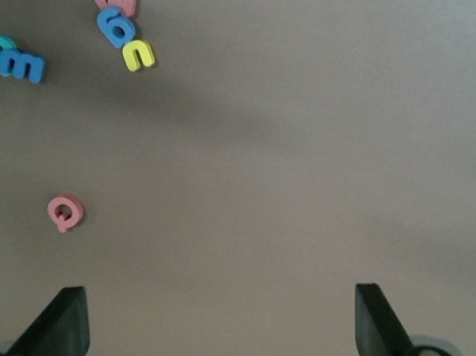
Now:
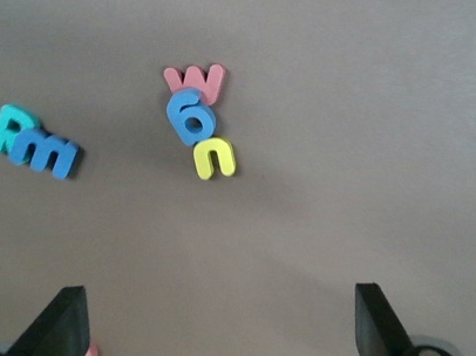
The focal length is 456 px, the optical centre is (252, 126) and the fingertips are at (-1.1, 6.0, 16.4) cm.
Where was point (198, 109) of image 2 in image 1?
[119, 20]
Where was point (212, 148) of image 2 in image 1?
[135, 47]
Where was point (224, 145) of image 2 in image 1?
[143, 45]
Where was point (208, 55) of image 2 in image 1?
out of view
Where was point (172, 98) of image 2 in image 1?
[100, 14]
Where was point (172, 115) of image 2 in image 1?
[102, 26]
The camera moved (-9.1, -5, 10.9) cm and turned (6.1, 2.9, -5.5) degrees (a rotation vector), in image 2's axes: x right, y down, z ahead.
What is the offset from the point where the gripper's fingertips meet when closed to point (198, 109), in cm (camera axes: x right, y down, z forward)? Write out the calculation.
Match in image 1: (119, 20)
Lens distortion: small
With the camera's turn undone = (119, 20) rotated by (-6.1, -2.9, 5.5) degrees = (105, 56)
Shift in x = 105 − 198 = -93 px
Pixels from centre = 105 − 252 = -147 px
Depth = (focal length × move right − pixels from centre × move ahead) / shift = (456 × (-9.1) − (-147) × 10.9) / (-93) = (-4149.6 − (-1602.3)) / (-93) = -2547.3 / (-93) = 27.4 cm
Right of the camera = (x − centre x) × depth / focal length = (198 − 252) × 27.4 / 456 = -3.2 cm
Down from the camera = (y − centre y) × depth / focal length = (109 − 126) × 27.4 / 456 = -1.0 cm
Offset = (right, down, depth) − fingertips = (-3.2, -1.0, 27.4) − (-1.1, 6.0, 16.4) = (-2.1, -7.0, 11.0) cm
Is that point where the fingertips would close? no
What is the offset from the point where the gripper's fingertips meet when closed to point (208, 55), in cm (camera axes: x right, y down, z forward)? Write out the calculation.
Match in image 1: out of view, so can't triangulate
Depth by eye ≈ 27.3 cm
Right of the camera = (x − centre x) × depth / focal length = (208 − 252) × 27.3 / 456 = -2.6 cm
Down from the camera = (y − centre y) × depth / focal length = (55 − 126) × 27.3 / 456 = -4.3 cm
Offset = (right, down, depth) − fingertips = (-2.6, -4.3, 27.3) − (-1.1, 6.0, 16.4) = (-1.5, -10.3, 10.9) cm
Is that point where the fingertips would close? no
